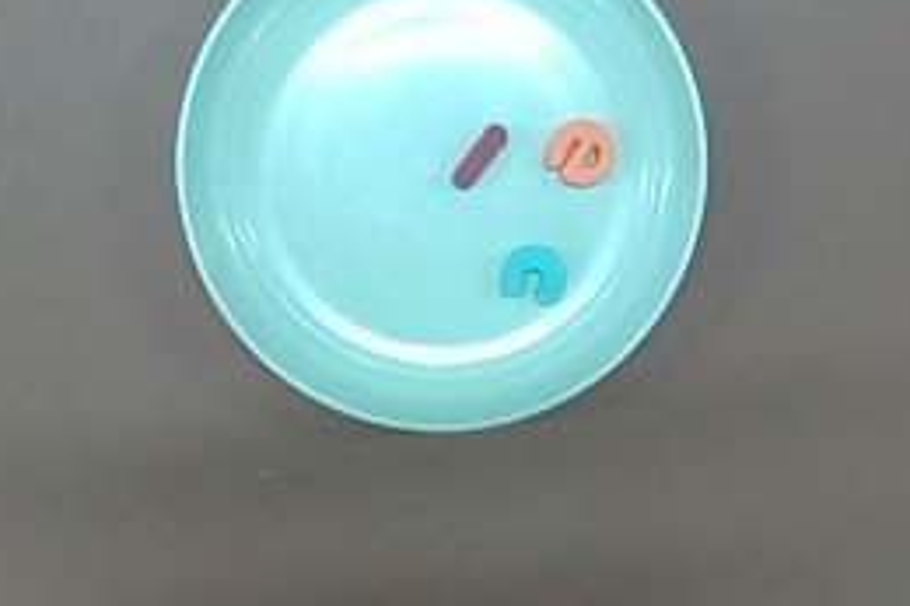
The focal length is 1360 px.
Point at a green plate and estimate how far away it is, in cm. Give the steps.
Pixel: (271, 295)
Opposite edges: (176, 164), (708, 164)
Apparent size = 708 - 176 = 532 px
Real size ~ 19.9 cm
Depth = focal length * real size / apparent size = 1360 * 19.9 / 532 = 50.9 cm
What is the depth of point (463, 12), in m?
0.51
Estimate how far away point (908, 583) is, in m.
0.56
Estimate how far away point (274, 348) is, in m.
0.52
